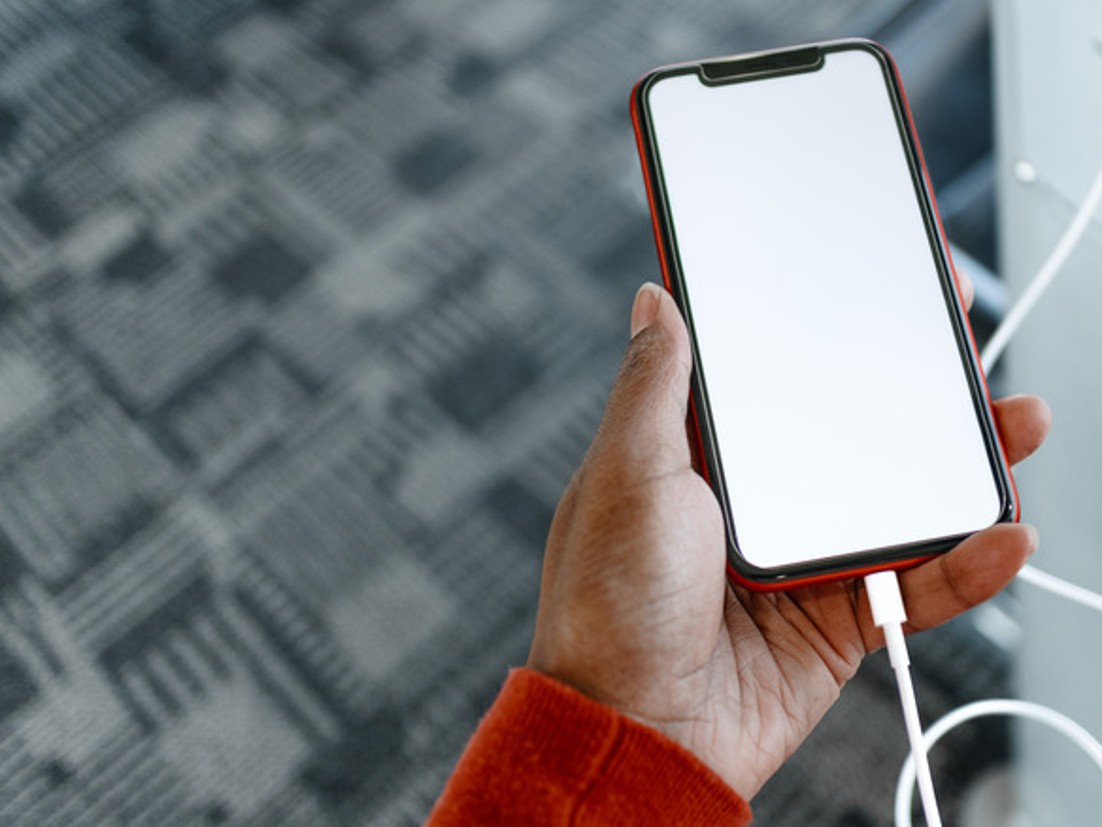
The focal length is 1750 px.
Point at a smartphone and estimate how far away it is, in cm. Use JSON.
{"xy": [816, 312], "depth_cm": 48.1}
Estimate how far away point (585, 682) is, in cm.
44.1
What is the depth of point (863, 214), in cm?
49.0
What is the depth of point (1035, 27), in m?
0.470
